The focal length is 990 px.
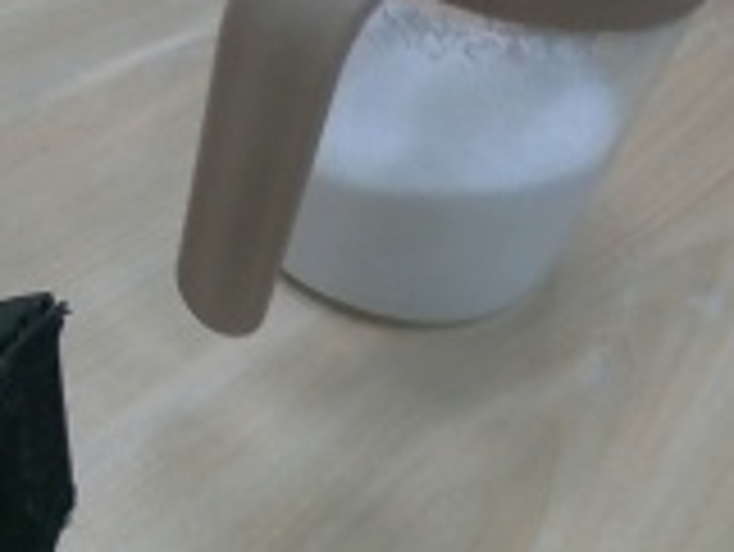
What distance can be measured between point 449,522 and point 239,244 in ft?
0.213

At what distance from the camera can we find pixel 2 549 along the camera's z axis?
0.082 metres

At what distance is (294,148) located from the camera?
0.444 feet

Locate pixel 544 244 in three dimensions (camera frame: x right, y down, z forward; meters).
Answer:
(0.035, -0.006, 0.197)

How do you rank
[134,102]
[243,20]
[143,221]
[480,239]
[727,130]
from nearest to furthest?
[243,20], [480,239], [143,221], [134,102], [727,130]

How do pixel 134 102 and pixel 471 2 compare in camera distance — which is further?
pixel 134 102

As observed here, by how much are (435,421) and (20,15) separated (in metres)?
0.143

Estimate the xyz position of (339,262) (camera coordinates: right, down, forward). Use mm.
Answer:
(-5, -3, 191)

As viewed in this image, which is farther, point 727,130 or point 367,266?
point 727,130

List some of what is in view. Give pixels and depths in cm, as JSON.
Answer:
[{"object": "tan handle", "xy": [280, 116], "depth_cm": 13.2}]

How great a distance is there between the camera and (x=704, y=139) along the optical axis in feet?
0.866

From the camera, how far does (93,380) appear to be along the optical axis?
17.8 cm

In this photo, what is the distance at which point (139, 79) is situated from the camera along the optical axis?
0.767 feet

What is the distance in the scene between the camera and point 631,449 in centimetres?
19.5

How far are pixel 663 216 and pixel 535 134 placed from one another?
3.40 inches

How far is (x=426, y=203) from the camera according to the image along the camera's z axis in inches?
6.95

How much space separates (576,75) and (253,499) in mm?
89

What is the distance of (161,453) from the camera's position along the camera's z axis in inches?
6.77
